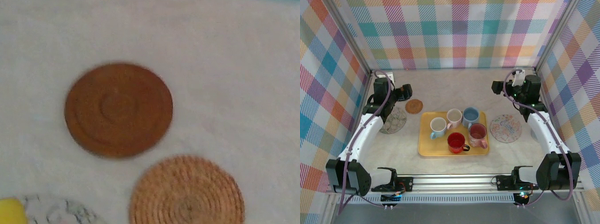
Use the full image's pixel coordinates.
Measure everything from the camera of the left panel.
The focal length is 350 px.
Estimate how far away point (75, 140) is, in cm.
34.1
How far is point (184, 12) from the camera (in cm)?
45.5
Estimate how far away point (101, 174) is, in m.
0.330
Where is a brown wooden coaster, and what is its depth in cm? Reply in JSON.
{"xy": [119, 109], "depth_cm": 36.0}
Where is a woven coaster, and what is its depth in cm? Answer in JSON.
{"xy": [185, 214], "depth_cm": 32.0}
